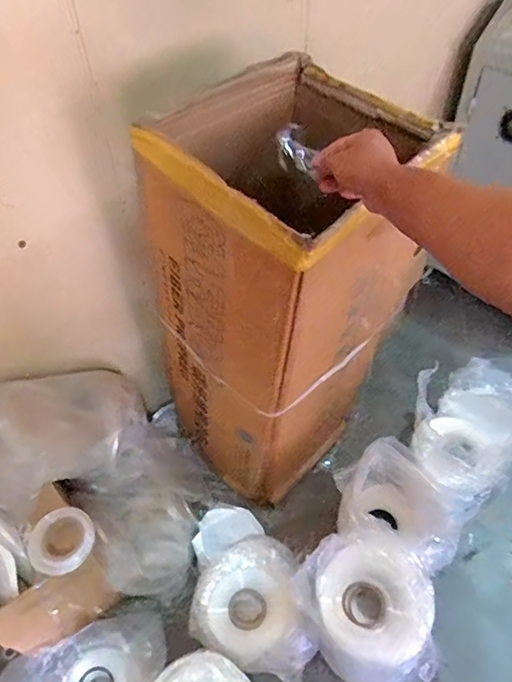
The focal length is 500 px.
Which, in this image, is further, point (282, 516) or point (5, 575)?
point (282, 516)

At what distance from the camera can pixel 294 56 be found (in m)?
1.071

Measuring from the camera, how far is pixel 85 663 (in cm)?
130.0

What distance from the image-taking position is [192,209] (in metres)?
0.863

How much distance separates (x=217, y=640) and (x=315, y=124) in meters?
1.236

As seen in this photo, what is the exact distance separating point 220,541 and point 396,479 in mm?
577

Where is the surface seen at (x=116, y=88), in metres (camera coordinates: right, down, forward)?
(-0.317, -0.574, 1.140)

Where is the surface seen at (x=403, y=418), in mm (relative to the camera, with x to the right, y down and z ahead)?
(581, 306, 1966)

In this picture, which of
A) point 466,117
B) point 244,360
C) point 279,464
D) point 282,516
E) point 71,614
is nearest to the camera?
point 244,360

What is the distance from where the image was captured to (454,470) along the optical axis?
1341 millimetres

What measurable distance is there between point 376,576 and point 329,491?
0.504 m

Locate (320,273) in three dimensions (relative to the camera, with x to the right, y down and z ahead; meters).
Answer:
(0.184, -0.192, 1.414)

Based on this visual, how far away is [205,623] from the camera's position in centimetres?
122.5

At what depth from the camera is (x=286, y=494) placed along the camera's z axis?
64.15 inches

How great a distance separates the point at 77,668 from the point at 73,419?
2.098 feet

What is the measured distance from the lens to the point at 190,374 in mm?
1406

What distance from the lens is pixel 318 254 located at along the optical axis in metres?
0.722

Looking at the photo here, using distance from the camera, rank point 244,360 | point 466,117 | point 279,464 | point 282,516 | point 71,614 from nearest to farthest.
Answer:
point 244,360, point 71,614, point 279,464, point 282,516, point 466,117

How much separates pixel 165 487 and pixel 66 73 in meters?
1.110

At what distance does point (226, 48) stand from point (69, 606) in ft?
5.745

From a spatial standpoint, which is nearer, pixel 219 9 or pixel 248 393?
pixel 248 393

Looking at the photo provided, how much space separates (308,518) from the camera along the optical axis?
1.607m
